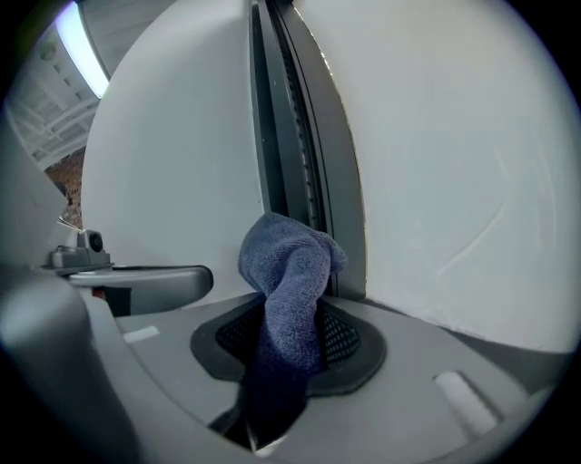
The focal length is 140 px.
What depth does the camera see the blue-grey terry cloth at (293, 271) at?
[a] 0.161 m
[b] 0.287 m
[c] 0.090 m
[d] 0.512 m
[c] 0.090 m
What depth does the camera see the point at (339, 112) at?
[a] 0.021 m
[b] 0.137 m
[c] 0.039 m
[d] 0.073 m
[b] 0.137 m
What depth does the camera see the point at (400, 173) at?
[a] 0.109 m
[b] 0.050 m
[a] 0.109 m
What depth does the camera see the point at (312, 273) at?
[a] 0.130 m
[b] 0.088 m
[b] 0.088 m
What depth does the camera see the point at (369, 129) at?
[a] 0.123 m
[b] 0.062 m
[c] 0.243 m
[a] 0.123 m
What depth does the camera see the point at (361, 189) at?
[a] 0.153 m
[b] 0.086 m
[a] 0.153 m
